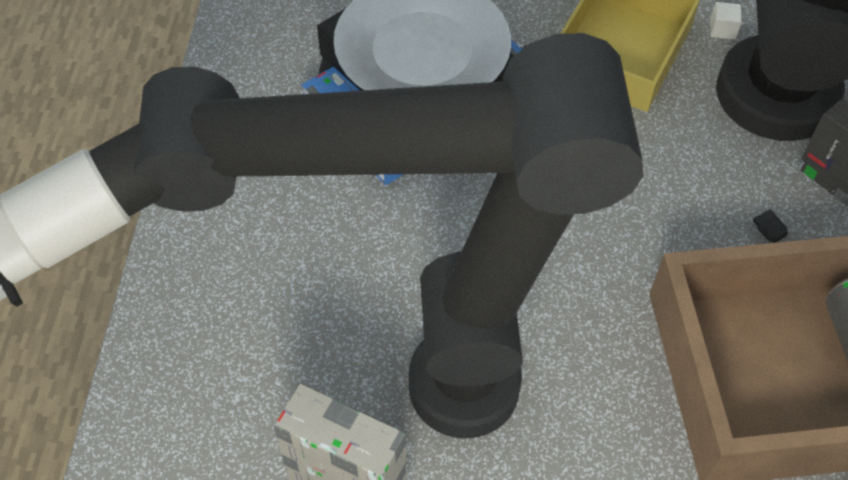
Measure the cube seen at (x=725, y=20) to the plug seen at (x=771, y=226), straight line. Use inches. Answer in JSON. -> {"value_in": 10.8}
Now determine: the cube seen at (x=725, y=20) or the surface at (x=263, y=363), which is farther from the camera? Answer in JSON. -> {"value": "cube seen at (x=725, y=20)"}
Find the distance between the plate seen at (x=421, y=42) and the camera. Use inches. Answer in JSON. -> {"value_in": 44.4}
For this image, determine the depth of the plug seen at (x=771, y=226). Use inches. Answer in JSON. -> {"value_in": 42.7}
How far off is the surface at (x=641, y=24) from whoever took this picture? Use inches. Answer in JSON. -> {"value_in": 49.4}
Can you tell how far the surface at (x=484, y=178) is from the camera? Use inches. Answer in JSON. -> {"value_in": 44.6}
